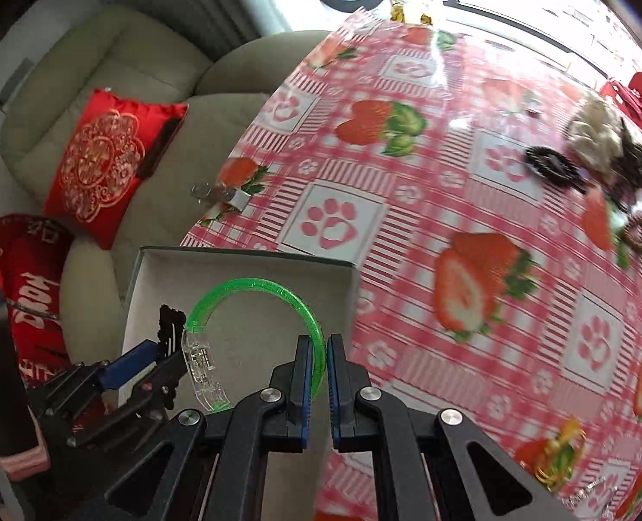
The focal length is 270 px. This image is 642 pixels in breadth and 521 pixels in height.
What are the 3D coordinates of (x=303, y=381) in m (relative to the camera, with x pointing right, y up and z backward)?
(-0.006, -0.039, -0.080)

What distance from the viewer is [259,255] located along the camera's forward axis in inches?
7.31

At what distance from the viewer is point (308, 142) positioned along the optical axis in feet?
0.834

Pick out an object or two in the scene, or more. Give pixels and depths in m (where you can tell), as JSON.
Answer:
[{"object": "green translucent bangle", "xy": [255, 287]}, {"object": "strawberry-print cloth", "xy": [453, 199], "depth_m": 0.192}]

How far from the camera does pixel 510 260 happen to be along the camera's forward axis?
16.3cm

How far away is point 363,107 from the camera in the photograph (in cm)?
25.1

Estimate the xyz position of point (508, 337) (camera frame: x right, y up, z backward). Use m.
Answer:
(0.134, -0.052, -0.147)

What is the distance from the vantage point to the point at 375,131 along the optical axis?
0.234 m

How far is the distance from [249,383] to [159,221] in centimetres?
38.4

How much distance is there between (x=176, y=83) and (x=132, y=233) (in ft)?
1.799

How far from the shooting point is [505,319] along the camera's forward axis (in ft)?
0.499

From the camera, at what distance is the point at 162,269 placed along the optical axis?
0.236m

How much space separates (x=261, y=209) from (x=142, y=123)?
1.869 ft

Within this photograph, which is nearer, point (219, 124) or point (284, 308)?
point (284, 308)

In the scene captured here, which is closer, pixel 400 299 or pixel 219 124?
pixel 400 299

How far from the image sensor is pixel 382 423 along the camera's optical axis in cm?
6.0

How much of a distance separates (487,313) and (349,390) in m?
0.136

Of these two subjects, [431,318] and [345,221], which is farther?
[345,221]
